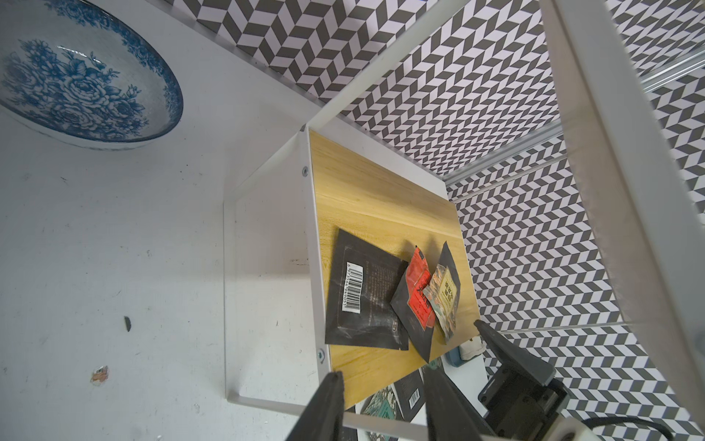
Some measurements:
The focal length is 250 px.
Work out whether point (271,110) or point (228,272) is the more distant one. Point (271,110) is more distant.
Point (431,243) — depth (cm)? 31.2 centimetres from the camera.
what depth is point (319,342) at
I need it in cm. It's roughly 16.8 centimetres from the lens.
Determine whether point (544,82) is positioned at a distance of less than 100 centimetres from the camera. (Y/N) Y
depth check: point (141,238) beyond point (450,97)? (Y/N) N
